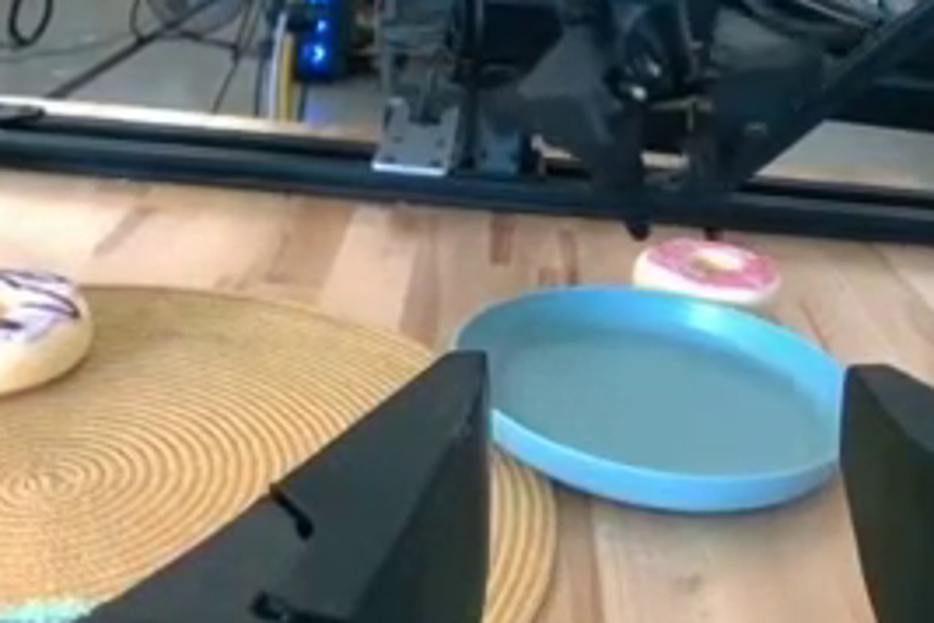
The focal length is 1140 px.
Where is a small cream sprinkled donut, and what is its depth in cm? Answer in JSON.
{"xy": [697, 267], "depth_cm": 62.0}
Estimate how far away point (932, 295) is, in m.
0.653
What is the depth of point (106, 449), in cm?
42.9
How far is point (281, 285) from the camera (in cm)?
57.9
